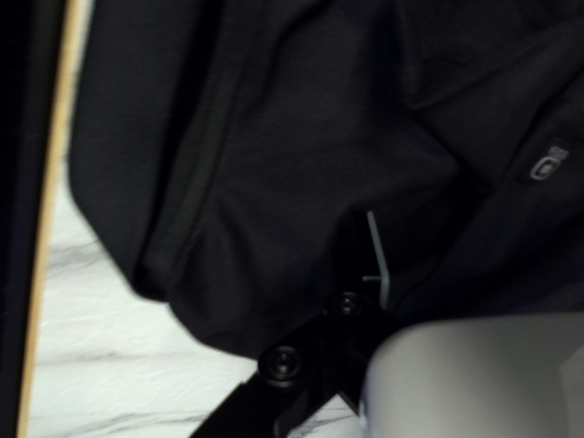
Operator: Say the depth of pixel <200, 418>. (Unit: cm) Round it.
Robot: 26
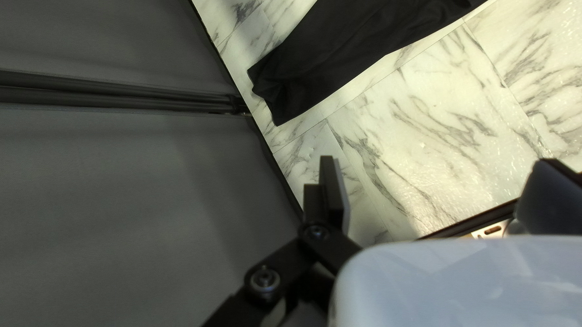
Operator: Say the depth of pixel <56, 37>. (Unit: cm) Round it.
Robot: 51
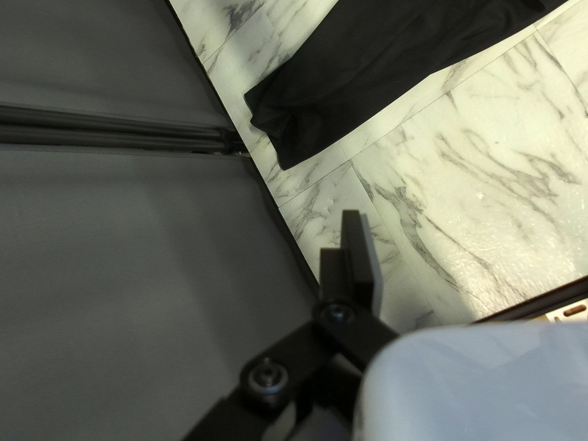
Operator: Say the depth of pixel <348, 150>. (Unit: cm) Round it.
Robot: 71
